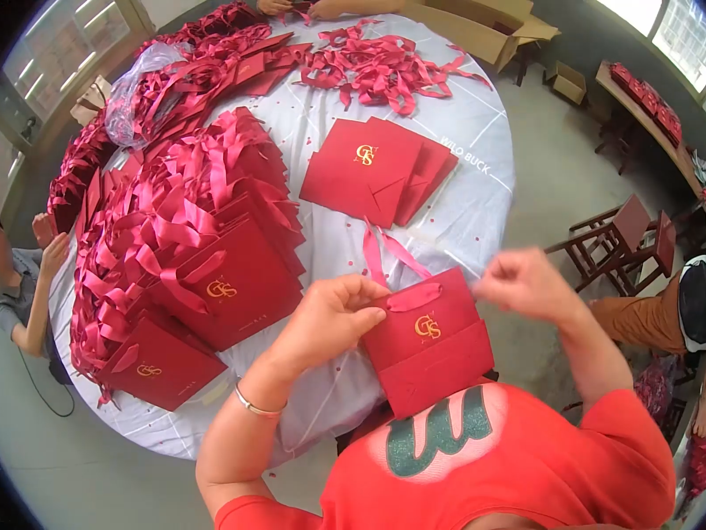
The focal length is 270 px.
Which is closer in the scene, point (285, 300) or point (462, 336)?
point (462, 336)

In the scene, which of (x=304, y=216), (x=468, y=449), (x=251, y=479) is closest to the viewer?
(x=468, y=449)

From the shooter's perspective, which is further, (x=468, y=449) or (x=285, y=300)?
(x=285, y=300)

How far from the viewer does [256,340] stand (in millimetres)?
314

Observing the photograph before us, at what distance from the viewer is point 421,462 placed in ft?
0.68

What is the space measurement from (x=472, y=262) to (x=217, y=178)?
30.8 cm

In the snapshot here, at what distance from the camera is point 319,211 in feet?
1.18

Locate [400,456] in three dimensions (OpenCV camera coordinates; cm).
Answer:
(4.5, 19.5, 22.4)

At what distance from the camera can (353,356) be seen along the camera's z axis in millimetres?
296

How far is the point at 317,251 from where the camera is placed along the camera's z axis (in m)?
0.34

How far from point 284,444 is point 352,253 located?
255 millimetres

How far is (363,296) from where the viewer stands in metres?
0.28

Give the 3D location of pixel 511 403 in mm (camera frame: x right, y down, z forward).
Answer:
(160, 142, 216)

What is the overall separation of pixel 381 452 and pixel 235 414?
15.1cm

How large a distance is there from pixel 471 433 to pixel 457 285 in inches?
6.58

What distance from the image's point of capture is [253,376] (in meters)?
0.23

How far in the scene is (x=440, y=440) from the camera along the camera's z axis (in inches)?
8.74

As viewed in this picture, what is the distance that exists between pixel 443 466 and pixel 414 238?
0.877ft

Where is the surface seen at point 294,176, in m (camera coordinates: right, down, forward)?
(-0.089, -0.133, 0.389)

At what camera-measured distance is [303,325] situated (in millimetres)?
233

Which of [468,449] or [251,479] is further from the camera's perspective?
[251,479]

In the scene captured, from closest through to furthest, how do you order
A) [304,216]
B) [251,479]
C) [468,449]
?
[468,449] → [251,479] → [304,216]

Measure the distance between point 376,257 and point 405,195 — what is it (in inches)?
3.47
